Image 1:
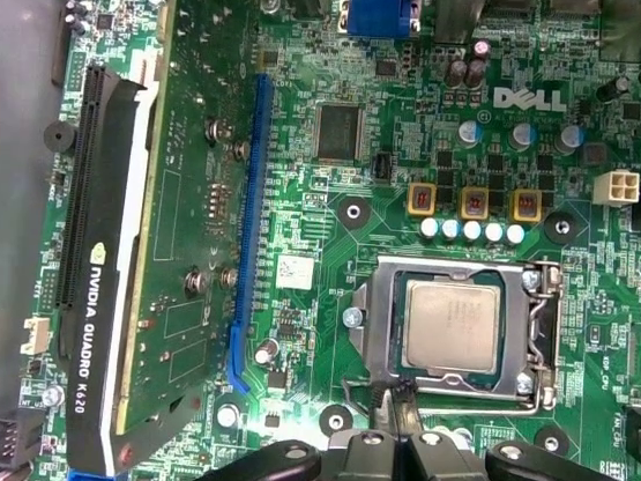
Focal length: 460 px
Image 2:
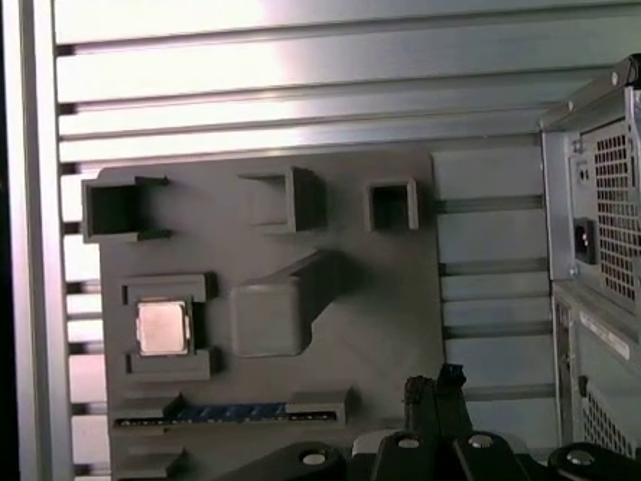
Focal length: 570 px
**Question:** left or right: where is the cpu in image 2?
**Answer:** left

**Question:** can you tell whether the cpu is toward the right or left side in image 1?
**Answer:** right

